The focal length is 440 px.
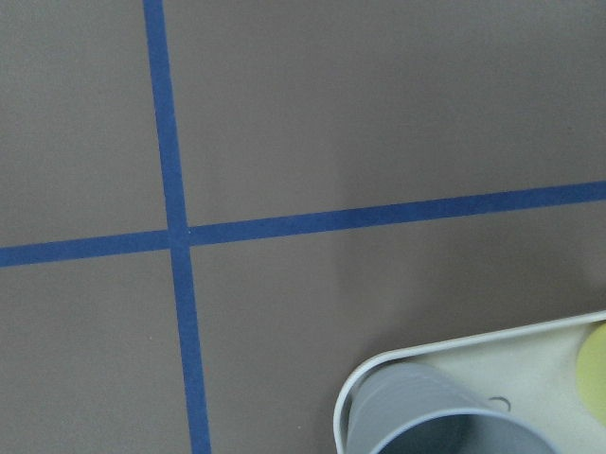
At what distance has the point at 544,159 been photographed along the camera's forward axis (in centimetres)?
22.3

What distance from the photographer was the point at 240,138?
0.222 metres

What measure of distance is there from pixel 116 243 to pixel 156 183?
36mm

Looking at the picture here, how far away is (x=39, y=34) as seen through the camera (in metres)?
0.222

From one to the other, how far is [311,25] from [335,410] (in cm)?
19.1

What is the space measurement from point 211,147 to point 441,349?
151 millimetres

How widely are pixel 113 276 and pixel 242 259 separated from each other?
6.6cm

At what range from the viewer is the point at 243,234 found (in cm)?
22.2

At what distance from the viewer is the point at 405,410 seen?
0.157m

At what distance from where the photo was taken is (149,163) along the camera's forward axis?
0.222 m

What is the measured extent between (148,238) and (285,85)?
4.09 inches

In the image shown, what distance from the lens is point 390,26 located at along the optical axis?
0.730ft

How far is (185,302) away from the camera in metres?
0.222

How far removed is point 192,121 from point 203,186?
0.033 m

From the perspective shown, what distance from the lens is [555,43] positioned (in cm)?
22.3

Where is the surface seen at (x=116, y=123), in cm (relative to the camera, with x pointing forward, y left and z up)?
(22.2, 9.4, 5.4)

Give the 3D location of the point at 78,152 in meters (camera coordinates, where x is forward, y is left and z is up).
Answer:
(0.222, 0.114, 0.039)

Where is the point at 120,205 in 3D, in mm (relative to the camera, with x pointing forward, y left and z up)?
(222, 92, 12)
